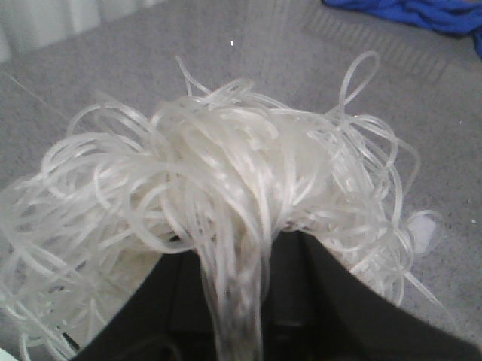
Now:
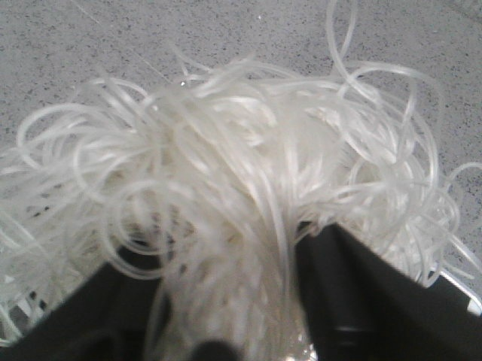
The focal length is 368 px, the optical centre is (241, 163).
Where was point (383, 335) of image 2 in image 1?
on the gripper
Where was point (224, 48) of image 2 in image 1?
hidden
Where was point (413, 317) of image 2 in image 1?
on the gripper
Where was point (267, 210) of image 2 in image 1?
moved
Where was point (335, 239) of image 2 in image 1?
on the gripper
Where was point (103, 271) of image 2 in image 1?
on the gripper
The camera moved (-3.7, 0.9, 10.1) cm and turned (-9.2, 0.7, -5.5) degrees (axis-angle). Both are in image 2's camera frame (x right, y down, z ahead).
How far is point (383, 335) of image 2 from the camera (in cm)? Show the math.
In image 1: it moves with the camera, so can't triangulate
Depth by eye ~ 7.9 cm
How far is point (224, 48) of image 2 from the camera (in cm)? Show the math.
In image 1: hidden, so can't triangulate
Depth by eye ~ 29.1 cm
